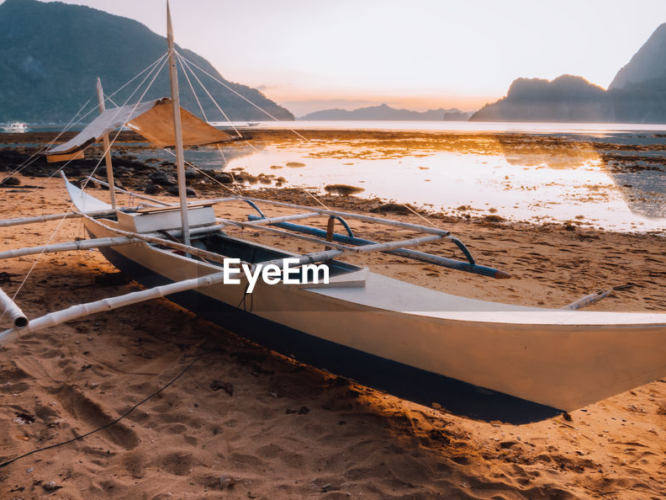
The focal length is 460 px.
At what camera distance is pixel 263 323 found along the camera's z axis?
174 inches

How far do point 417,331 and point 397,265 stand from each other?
4.98m

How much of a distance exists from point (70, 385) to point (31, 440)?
2.48 ft

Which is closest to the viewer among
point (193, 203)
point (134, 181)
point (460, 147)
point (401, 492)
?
point (401, 492)

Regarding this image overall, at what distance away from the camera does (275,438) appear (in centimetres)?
350

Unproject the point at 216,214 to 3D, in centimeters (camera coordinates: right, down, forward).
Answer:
(-313, -95, 1268)

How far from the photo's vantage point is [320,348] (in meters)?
3.98

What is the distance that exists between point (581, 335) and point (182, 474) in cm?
276

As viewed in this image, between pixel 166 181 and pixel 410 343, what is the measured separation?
16.7 metres

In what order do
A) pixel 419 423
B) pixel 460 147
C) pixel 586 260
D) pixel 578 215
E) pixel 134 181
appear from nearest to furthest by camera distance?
pixel 419 423 → pixel 586 260 → pixel 578 215 → pixel 134 181 → pixel 460 147

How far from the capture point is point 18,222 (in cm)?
628

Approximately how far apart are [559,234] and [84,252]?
1018cm

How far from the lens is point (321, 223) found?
13154 mm

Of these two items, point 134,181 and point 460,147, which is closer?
point 134,181

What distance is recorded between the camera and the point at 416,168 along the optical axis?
82.7ft

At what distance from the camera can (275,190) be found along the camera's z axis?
17.5 meters

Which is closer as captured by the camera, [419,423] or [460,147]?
[419,423]

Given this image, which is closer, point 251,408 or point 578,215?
point 251,408

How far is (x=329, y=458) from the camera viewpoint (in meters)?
3.28

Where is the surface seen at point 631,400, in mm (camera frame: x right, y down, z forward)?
(2875, 1442, 4154)

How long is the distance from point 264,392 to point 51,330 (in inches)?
107

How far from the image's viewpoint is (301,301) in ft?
12.9

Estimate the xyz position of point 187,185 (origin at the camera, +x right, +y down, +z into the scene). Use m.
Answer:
(-5.37, -2.37, 17.56)
